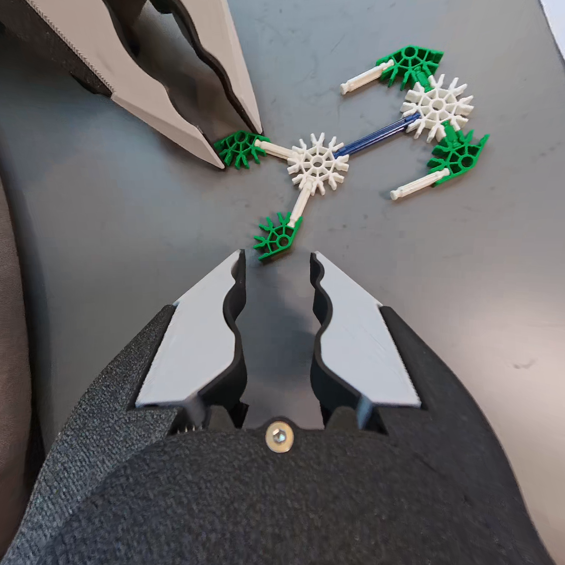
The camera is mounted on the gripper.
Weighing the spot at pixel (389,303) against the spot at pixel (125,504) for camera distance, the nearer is the spot at pixel (125,504).
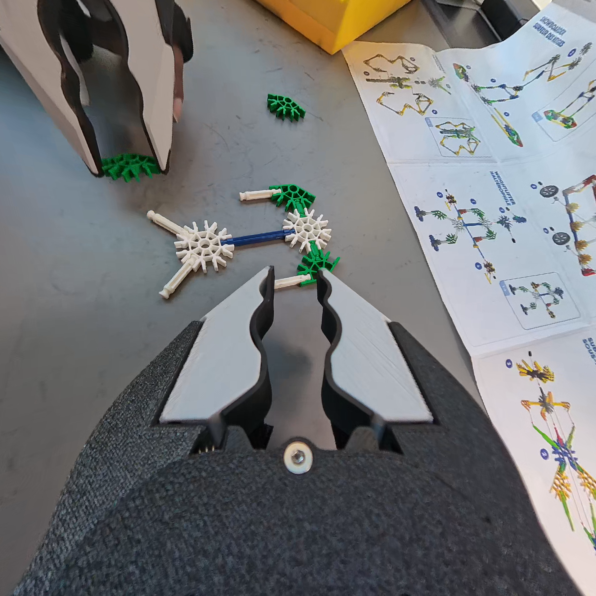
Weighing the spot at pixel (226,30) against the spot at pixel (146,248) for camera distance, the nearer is the spot at pixel (146,248).
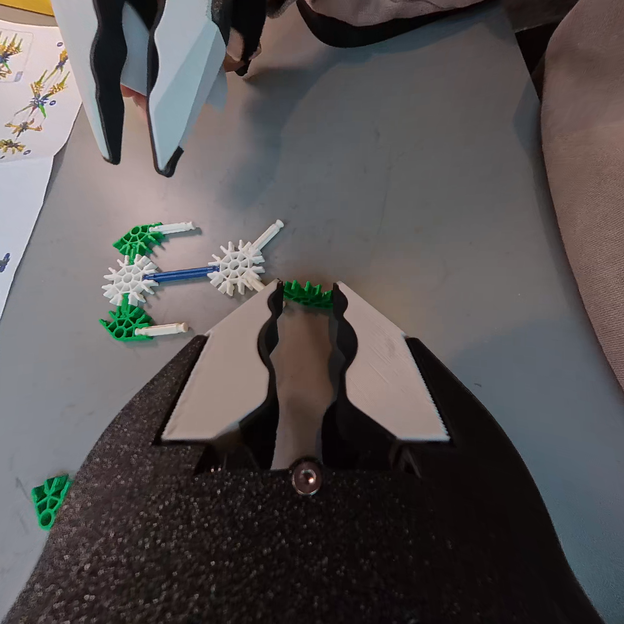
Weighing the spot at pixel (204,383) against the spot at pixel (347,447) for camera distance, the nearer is the spot at pixel (204,383).
